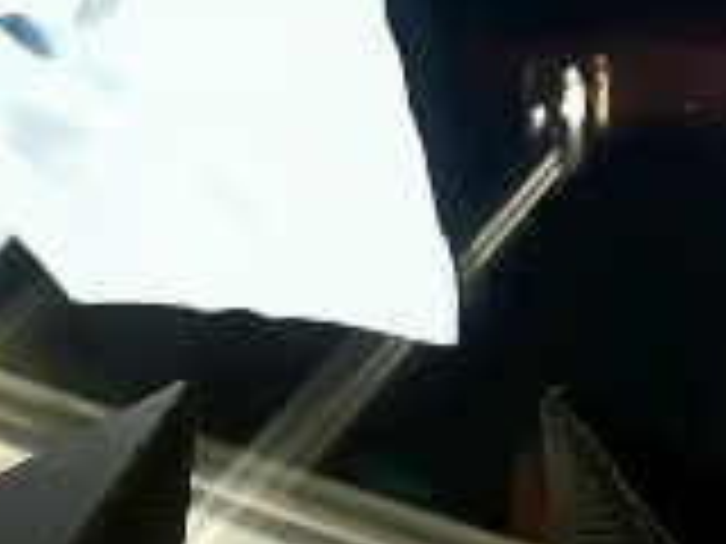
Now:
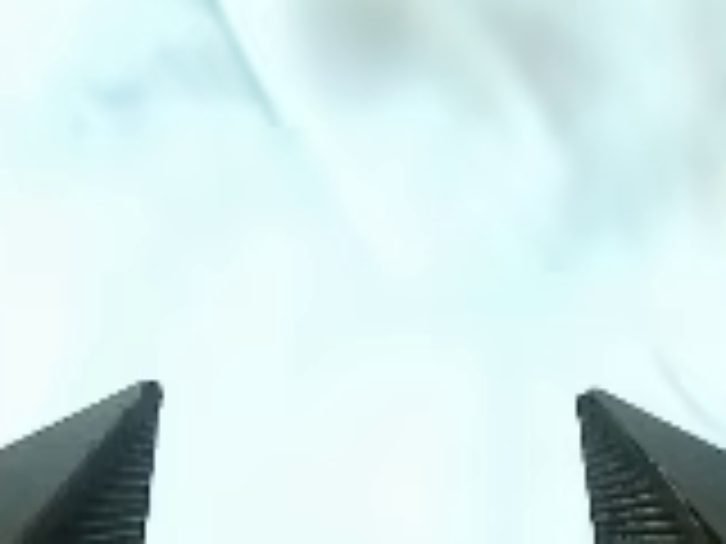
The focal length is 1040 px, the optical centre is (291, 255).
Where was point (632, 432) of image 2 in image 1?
on the gripper
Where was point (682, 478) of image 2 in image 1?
on the gripper
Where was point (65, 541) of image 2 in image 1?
on the gripper
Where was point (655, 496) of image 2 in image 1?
on the gripper
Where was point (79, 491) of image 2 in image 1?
on the gripper
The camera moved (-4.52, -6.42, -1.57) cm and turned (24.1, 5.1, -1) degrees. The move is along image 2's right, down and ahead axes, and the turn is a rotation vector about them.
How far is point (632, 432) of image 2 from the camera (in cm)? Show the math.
Match in image 1: it moves with the camera, so can't triangulate
Estimated depth ~ 14.4 cm
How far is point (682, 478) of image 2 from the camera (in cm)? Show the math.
Match in image 1: it moves with the camera, so can't triangulate
Estimated depth ~ 12.9 cm
